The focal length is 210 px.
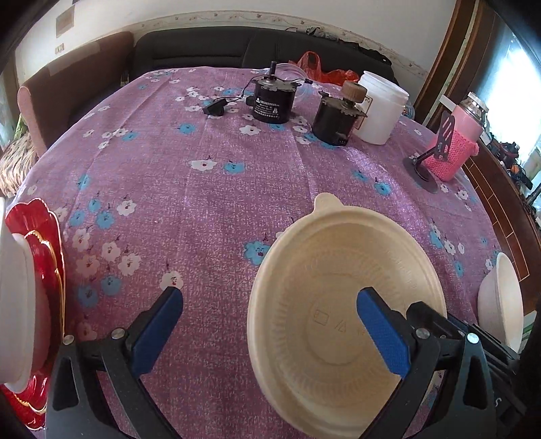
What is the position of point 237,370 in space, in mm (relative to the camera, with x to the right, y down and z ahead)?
(-21, 92, 110)

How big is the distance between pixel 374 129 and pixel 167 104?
0.340 metres

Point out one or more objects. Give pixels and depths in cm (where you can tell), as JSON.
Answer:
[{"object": "pink knitted bottle sleeve", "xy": [454, 152]}, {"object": "cream bowl", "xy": [324, 256], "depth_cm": 13.7}, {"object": "purple tablecloth", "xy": [209, 202], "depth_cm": 17.6}, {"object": "red gold-edged plate", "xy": [50, 236]}]

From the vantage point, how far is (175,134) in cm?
22.7

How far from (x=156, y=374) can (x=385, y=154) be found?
15.26 inches

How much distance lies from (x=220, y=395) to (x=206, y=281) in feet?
0.268

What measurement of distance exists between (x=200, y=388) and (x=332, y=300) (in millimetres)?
111

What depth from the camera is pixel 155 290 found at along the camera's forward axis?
128 mm

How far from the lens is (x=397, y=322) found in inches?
2.81

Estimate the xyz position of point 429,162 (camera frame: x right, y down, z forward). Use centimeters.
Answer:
(30.2, -12.4, 29.5)

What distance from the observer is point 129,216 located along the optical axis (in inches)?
6.11

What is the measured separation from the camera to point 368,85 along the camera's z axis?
22.6 centimetres

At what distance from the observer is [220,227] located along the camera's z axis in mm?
165

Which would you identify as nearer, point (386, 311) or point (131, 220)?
point (386, 311)

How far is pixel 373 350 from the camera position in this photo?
0.122m

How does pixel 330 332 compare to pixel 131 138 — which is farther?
pixel 131 138

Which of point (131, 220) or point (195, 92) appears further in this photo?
point (195, 92)

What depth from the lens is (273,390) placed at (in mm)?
72
